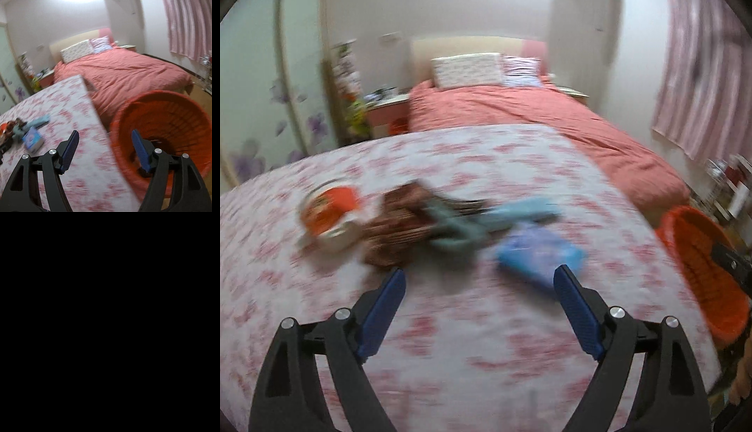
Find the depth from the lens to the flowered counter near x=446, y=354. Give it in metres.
About 0.132 metres.

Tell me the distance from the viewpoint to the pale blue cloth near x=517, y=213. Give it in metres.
About 0.217 metres.

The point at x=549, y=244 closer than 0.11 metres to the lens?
Nope.

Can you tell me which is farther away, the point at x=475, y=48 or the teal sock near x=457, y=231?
The point at x=475, y=48.

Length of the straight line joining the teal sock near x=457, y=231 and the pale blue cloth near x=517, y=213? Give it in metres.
About 0.072 metres.

